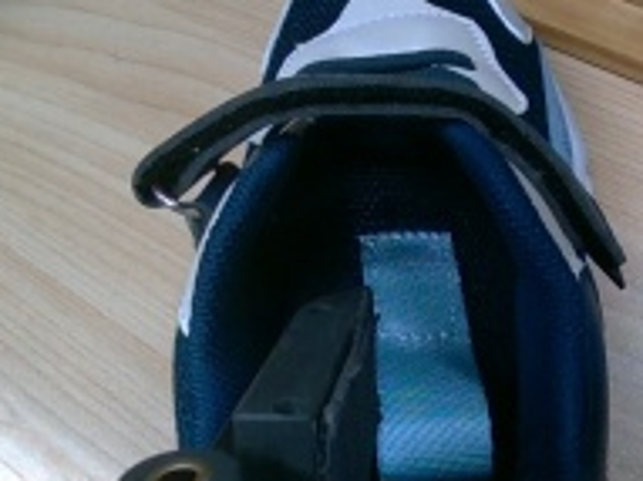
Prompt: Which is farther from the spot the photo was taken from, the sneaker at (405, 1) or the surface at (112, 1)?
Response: surface at (112, 1)

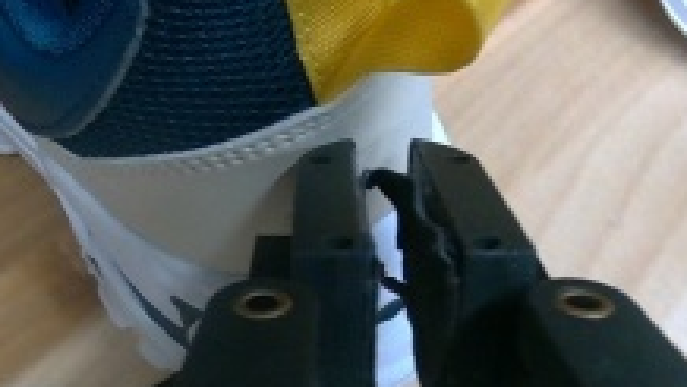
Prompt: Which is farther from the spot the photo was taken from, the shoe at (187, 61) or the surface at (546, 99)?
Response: surface at (546, 99)

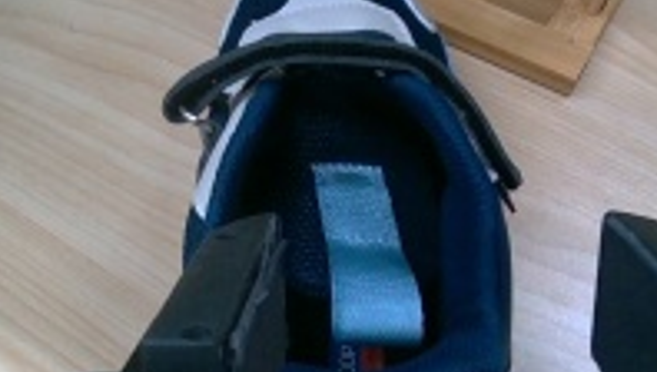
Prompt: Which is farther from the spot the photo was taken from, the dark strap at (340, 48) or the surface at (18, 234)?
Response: surface at (18, 234)

